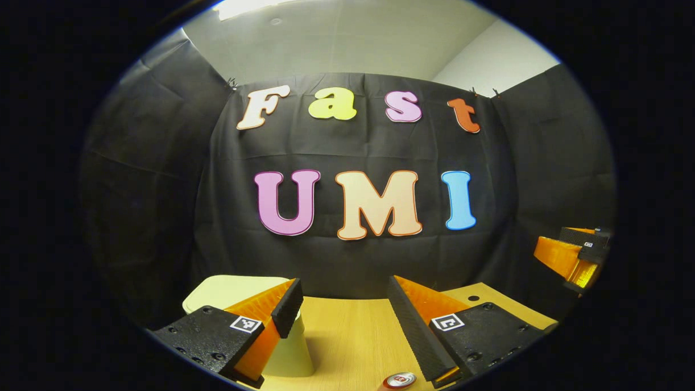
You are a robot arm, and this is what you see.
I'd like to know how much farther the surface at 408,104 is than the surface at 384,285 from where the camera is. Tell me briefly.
4.8 inches, approximately.
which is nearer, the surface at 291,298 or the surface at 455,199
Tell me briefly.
The surface at 291,298, it seems.
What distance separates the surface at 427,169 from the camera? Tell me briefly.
Somewhere near 28.7 inches.
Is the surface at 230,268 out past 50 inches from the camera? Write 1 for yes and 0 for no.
0
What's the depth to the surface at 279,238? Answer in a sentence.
The camera is 27.1 inches from the surface at 279,238.
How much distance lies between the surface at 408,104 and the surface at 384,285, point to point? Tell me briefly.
About 39.1 inches, straight-line.
